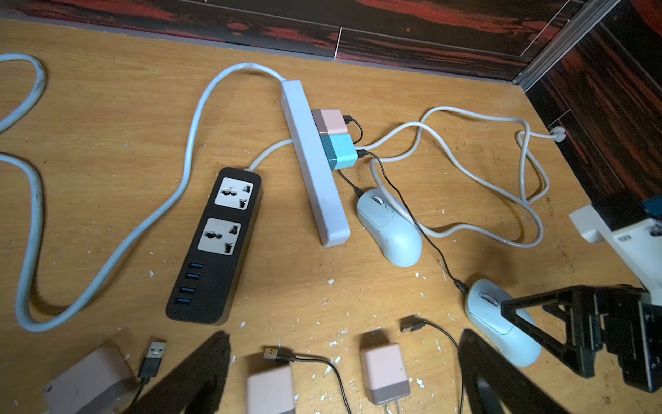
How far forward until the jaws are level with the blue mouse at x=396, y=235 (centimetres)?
18cm

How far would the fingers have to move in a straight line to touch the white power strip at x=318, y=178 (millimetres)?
201mm

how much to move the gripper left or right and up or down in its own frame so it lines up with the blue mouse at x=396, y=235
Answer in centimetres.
right: 7cm and down: 7cm

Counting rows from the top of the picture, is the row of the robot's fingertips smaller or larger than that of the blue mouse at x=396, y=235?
larger

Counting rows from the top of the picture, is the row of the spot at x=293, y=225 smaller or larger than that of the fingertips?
smaller

